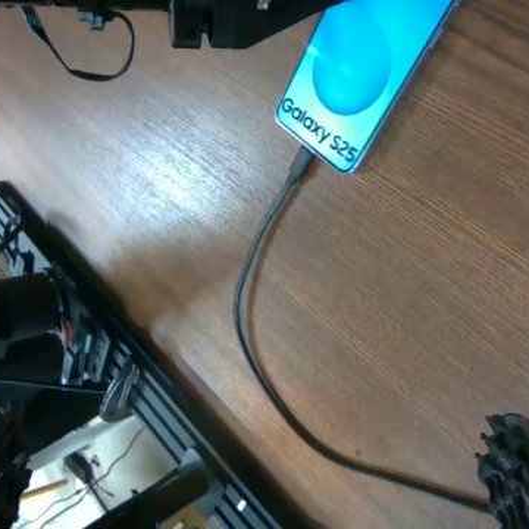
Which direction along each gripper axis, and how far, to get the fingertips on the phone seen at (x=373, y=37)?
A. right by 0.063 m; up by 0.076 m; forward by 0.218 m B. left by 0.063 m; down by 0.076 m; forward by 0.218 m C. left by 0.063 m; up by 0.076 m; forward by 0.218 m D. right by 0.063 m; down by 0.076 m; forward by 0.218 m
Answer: A
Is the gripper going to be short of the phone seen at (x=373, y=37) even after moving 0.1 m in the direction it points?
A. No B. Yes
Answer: B
